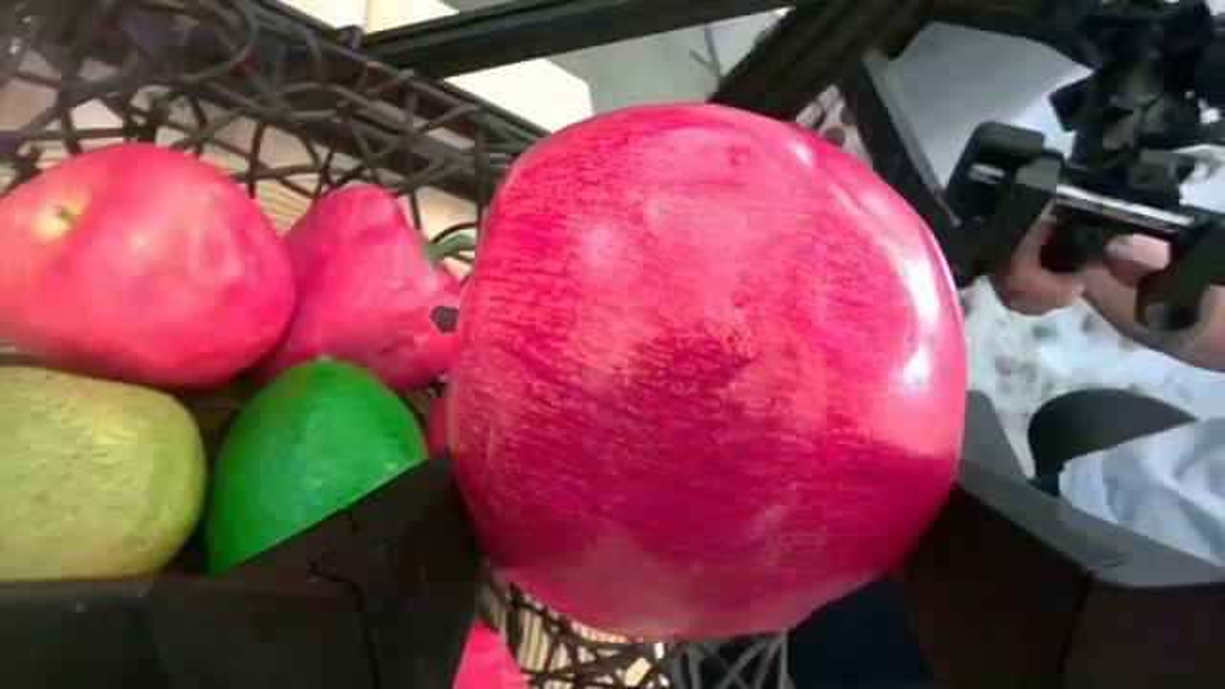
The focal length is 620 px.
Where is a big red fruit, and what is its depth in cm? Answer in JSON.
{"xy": [709, 364], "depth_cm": 7.1}
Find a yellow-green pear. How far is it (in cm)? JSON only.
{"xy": [87, 469], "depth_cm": 14.1}
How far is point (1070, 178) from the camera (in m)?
0.390
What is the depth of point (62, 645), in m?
0.037
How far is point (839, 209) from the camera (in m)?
0.075
